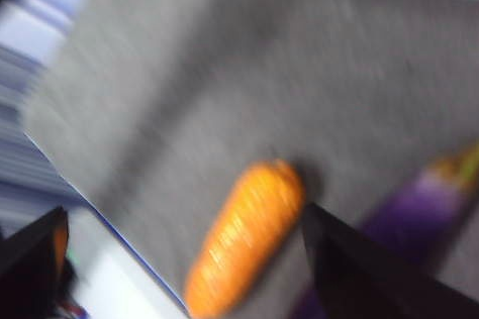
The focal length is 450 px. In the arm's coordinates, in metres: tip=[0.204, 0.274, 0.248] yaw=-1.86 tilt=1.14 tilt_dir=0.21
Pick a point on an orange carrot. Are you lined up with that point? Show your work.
Orange carrot: pixel (243, 238)
Where the gripper would land if lowered straight down: (464, 311)
Error right in the image ≈ -0.118 m
Error up in the image ≈ 0.054 m
Image right, in the arm's axes = (cos(yaw), sin(yaw)) = (cos(-1.86), sin(-1.86)) = (-0.285, -0.958)
Image up, in the arm's axes = (-sin(yaw), cos(yaw)) = (0.958, -0.285)
Move = error right × image right + error up × image up = -0.118 × (-0.285, -0.958) + 0.054 × (0.958, -0.285) = (0.085, 0.098) m
Goal = tip + move = (0.204, 0.274) + (0.085, 0.098) = (0.289, 0.372) m
Distance to move = √(0.085² + 0.098²) = 0.130 m
Lined up (within 0.02 m)? 0.130 ≥ 0.02, so no
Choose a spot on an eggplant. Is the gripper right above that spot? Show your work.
Eggplant: pixel (424, 197)
Where the gripper would land if lowered straight down: (464, 311)
Error right in the image ≈ -0.003 m
Error up in the image ≈ 0.066 m
Image right, in the arm's axes = (cos(yaw), sin(yaw)) = (cos(-1.86), sin(-1.86)) = (-0.285, -0.958)
Image up, in the arm's axes = (-sin(yaw), cos(yaw)) = (0.958, -0.285)
Move = error right × image right + error up × image up = -0.003 × (-0.285, -0.958) + 0.066 × (0.958, -0.285) = (0.064, -0.016) m
Goal = tip + move = (0.204, 0.274) + (0.064, -0.016) = (0.268, 0.258) m
Distance to move = √(0.064² + (-0.016)²) = 0.066 m
Lined up (within 0.02 m)? 0.066 ≥ 0.02, so no
